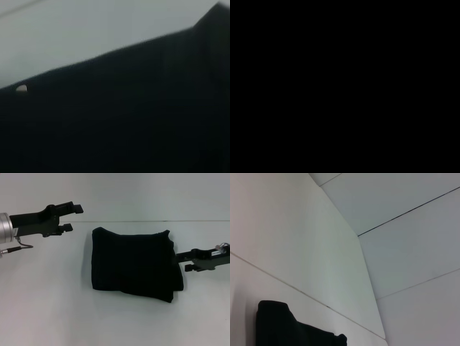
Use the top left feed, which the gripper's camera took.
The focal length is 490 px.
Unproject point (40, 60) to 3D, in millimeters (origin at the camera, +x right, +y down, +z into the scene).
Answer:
(-58, -20, 386)

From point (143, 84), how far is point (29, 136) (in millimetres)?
90

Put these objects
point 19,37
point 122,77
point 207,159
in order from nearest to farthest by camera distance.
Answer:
point 207,159, point 122,77, point 19,37

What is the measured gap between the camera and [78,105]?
0.334m

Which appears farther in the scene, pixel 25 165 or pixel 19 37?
pixel 19 37

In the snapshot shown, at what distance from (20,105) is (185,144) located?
134 millimetres

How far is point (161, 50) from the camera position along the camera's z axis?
0.314m

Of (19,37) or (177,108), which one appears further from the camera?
(19,37)

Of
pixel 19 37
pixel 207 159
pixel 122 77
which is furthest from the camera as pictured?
pixel 19 37

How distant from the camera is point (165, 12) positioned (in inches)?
13.07

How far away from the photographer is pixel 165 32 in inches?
12.78

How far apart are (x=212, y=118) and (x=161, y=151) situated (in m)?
0.034

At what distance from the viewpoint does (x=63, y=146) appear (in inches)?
12.83

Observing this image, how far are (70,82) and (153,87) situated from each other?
0.072 metres

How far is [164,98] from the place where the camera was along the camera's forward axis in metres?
0.296

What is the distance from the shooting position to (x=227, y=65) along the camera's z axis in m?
0.277

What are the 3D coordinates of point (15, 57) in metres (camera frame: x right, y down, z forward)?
(-0.082, -0.024, 0.406)

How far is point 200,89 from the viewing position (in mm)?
283

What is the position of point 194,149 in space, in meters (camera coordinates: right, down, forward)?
(0.043, 0.035, 0.273)

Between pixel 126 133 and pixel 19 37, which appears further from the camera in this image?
pixel 19 37

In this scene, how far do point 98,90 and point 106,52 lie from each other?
0.103 feet

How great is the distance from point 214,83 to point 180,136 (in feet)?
0.112

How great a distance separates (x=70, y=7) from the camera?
39.0cm
